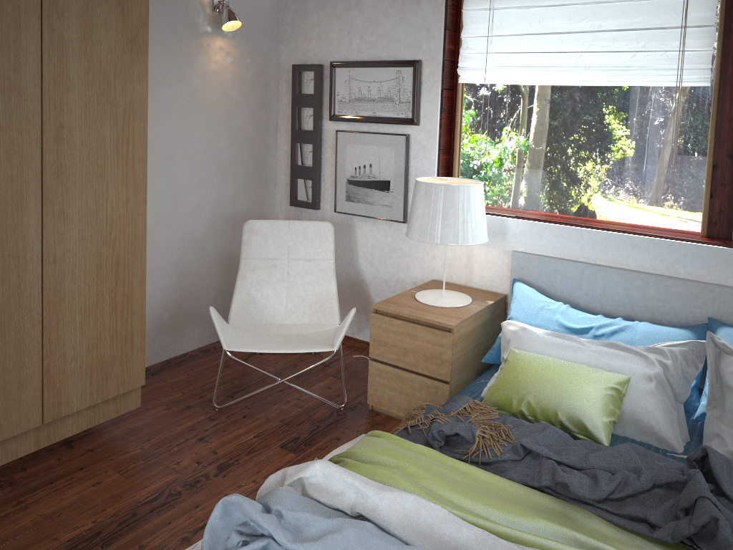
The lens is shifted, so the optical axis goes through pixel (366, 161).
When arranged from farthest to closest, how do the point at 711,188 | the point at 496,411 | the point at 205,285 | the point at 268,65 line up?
the point at 268,65, the point at 205,285, the point at 711,188, the point at 496,411

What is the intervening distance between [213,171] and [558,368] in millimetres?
2206

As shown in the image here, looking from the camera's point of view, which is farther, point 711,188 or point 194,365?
point 194,365

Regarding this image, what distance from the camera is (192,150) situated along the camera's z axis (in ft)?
11.5

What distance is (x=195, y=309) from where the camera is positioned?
3.63m

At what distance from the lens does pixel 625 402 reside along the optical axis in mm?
2258

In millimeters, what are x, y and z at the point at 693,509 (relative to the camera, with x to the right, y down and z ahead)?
(829, 881, 1582)

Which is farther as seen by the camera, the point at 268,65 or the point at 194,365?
the point at 268,65

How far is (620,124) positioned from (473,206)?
0.83m

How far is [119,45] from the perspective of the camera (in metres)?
2.43

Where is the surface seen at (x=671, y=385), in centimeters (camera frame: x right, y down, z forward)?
(114, 84, 233)

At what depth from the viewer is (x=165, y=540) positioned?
6.70 ft

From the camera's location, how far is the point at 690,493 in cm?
157

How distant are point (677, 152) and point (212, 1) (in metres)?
2.55

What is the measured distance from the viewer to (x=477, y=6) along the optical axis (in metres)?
3.36

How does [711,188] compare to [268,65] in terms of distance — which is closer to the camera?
[711,188]

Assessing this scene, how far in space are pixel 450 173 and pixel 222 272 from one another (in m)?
1.50

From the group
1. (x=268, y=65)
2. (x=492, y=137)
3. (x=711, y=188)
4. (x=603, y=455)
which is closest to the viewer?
(x=603, y=455)

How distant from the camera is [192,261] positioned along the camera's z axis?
11.7 feet

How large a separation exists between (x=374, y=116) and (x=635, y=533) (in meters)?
2.44

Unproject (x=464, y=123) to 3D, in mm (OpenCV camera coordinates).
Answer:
(544, -212, 3474)

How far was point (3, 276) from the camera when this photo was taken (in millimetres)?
2144

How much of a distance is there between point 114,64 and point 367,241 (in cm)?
183
